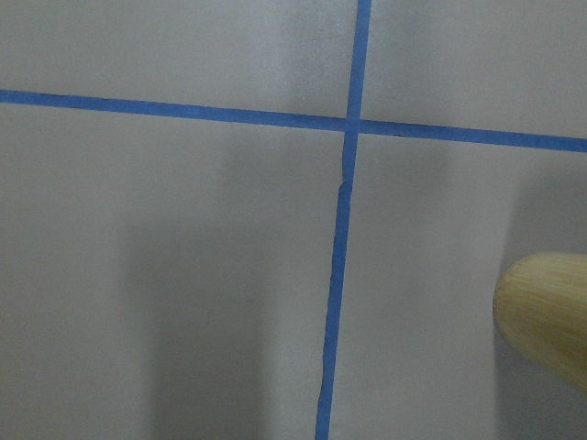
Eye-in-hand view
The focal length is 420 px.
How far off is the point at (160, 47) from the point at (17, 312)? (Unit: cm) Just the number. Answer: 23.3
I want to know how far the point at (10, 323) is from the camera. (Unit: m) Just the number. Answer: 0.329
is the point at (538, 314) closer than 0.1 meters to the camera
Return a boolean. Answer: False
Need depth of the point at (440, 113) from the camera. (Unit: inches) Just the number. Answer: 12.5
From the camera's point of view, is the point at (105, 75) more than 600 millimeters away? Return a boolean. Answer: False
